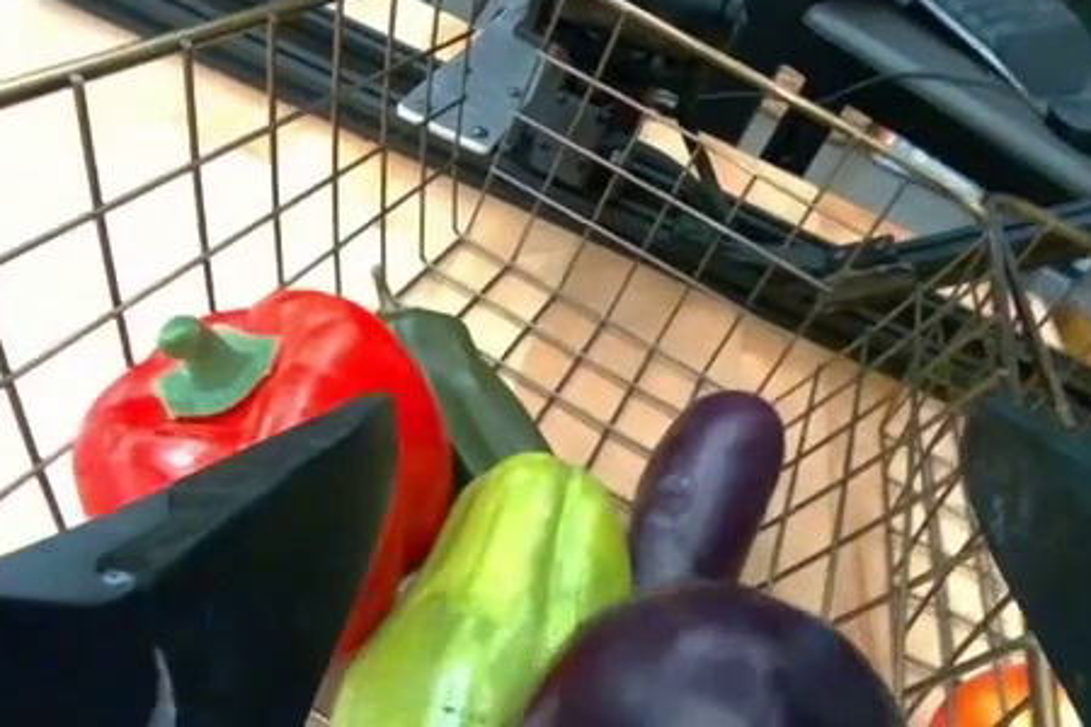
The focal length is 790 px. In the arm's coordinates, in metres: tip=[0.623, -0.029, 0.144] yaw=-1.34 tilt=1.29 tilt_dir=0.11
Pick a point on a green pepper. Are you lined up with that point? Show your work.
Green pepper: pixel (517, 570)
Spot straight below the gripper: (516, 680)
Error right in the picture: about -0.003 m
Error up in the picture: about 0.024 m
Picture right, in the arm's axes = (cos(yaw), sin(yaw)) = (cos(-1.34), sin(-1.34)) = (0.229, -0.973)
Picture up, in the arm's axes = (-sin(yaw), cos(yaw)) = (0.973, 0.229)
Move = error right * picture right + error up * picture up = -0.003 * (0.229, -0.973) + 0.024 * (0.973, 0.229) = (0.023, 0.008) m
New position = tip + move = (0.623, -0.029) + (0.023, 0.008) = (0.646, -0.021) m
Length of the move = sqrt(0.023^2 + 0.008^2) = 0.024 m
Lined up (within 0.02 m)? 0.024 >= 0.02, so no
